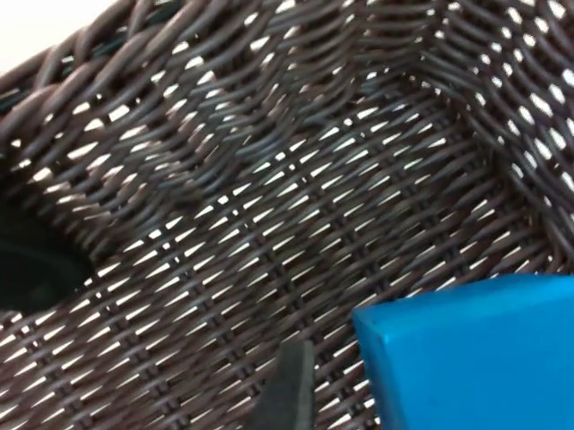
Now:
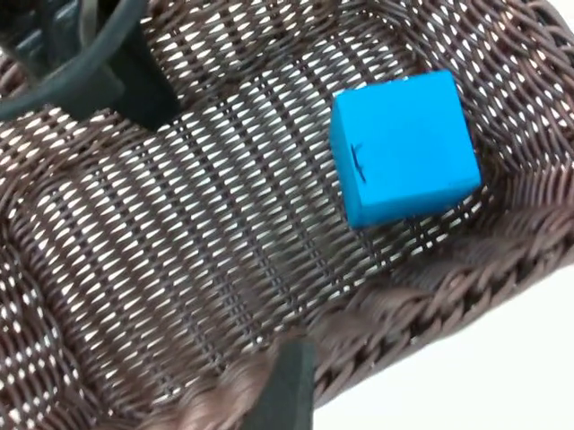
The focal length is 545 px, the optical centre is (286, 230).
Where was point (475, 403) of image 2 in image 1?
out of view
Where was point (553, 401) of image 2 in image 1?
out of view
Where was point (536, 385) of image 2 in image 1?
out of view
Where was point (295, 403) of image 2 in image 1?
on the gripper
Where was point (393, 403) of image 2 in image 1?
out of view
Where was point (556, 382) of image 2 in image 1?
out of view
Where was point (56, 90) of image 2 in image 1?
moved
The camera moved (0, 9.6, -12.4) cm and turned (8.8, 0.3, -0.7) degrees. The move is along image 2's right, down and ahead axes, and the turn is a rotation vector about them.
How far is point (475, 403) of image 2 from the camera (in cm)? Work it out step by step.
Same point in image 1: out of view, so can't triangulate
Depth by eye ≈ 37.7 cm
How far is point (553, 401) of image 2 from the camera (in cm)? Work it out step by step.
Same point in image 1: out of view, so can't triangulate
Depth by eye ≈ 37.6 cm
